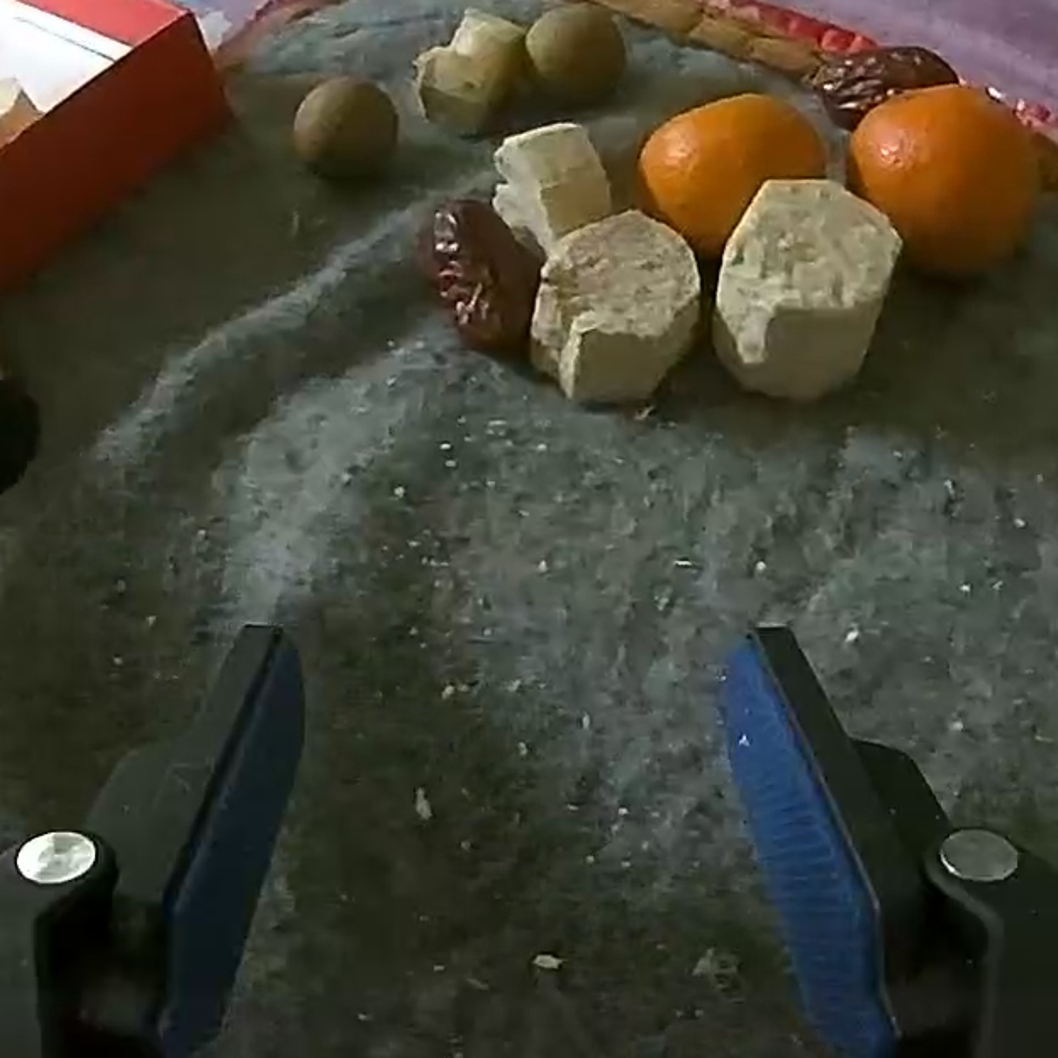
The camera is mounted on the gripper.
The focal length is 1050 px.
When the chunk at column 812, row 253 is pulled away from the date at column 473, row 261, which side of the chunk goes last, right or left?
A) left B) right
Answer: A
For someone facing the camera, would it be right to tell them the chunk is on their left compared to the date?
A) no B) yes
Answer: B
